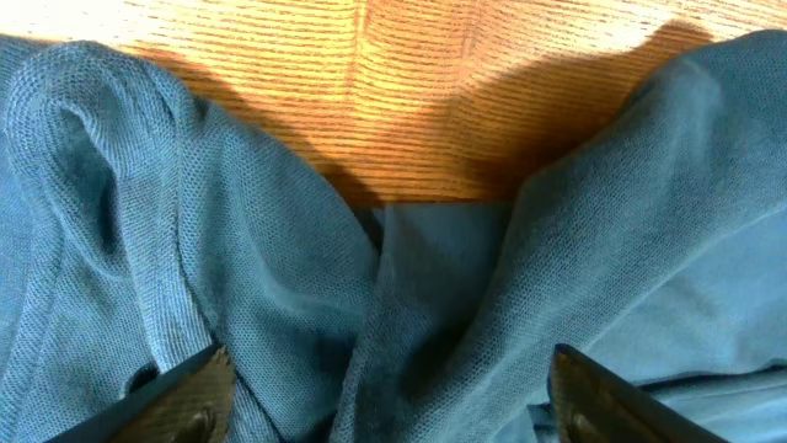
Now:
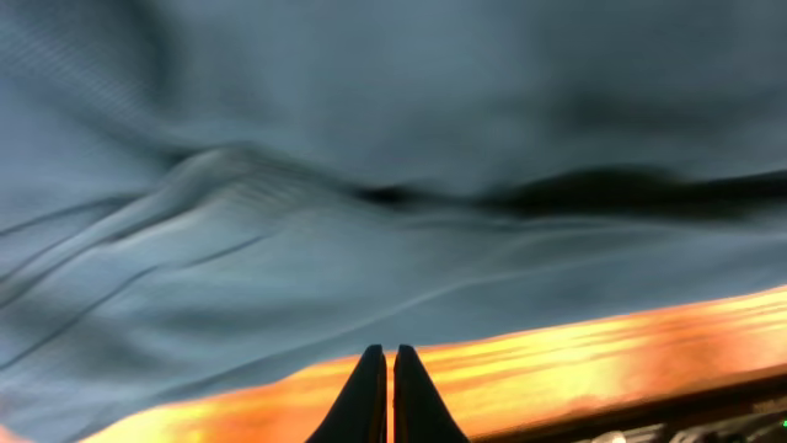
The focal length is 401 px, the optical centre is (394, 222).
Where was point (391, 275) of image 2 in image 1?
out of view
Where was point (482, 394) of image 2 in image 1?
out of view
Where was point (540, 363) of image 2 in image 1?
out of view
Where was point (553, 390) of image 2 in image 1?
out of view
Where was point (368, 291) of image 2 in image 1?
out of view
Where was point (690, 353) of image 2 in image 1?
out of view
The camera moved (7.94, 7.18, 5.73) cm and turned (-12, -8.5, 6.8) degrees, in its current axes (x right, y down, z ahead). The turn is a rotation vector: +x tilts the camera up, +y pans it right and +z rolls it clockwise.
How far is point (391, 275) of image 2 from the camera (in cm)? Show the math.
Same point in image 1: out of view, so can't triangulate
Estimated depth ~ 19.1 cm
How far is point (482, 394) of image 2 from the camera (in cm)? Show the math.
Same point in image 1: out of view, so can't triangulate
Estimated depth ~ 28.7 cm
